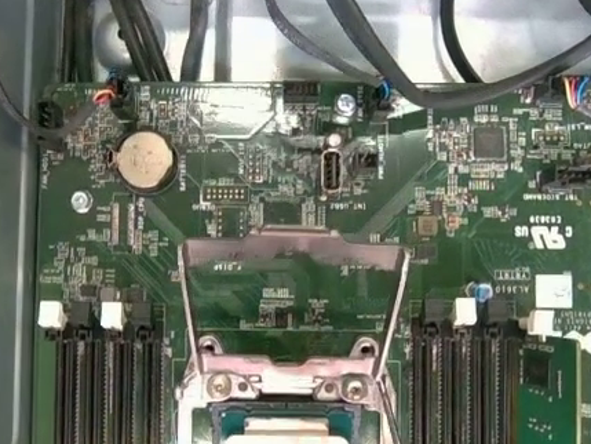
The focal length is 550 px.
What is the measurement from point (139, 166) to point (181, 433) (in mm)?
94

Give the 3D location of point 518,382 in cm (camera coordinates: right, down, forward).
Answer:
(7.4, 5.4, 18.1)

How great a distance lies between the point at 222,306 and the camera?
7.51 inches

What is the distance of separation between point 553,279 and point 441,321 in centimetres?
4.5

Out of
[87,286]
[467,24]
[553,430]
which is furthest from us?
[467,24]

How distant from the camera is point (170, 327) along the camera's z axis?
0.189 meters

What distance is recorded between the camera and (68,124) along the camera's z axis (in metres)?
0.181

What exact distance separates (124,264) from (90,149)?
44 millimetres

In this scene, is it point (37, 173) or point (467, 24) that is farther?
point (467, 24)

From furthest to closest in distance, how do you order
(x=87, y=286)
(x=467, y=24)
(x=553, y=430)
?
1. (x=467, y=24)
2. (x=87, y=286)
3. (x=553, y=430)

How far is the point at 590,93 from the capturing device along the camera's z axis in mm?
205

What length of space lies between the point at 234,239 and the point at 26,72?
0.307ft

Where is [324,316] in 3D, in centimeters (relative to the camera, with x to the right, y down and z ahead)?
(1.0, 3.3, 19.1)

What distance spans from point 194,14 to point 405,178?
0.105 m

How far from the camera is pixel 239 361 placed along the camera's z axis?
18.2 cm

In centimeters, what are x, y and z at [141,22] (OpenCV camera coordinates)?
(-5.9, -7.6, 21.3)

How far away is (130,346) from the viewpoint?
0.600 feet

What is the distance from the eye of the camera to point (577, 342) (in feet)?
0.519

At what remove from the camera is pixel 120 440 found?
0.597 feet

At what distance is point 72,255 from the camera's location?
192 millimetres

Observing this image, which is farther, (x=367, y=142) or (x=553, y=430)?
(x=367, y=142)

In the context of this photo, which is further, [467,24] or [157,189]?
[467,24]
